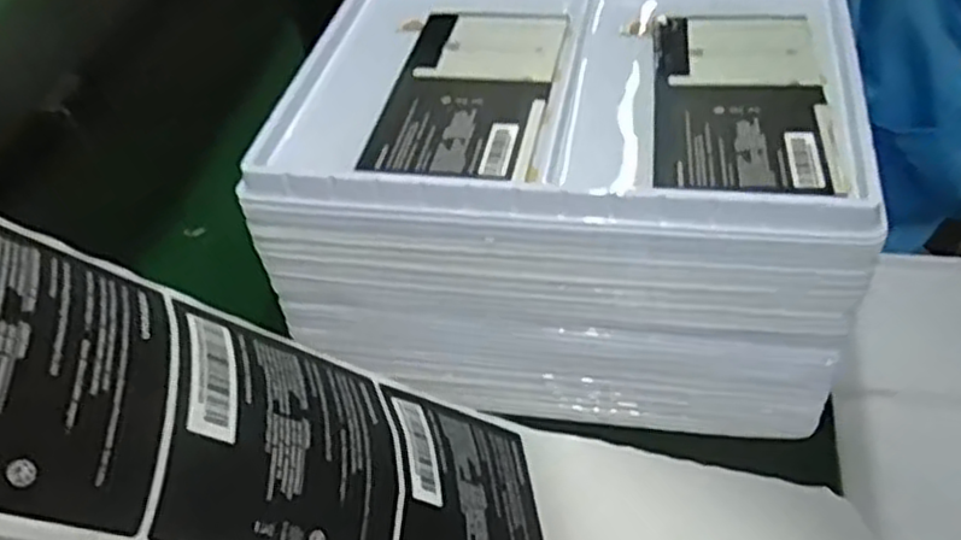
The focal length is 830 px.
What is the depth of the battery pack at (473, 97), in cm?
48.1
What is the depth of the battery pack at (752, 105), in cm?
45.6
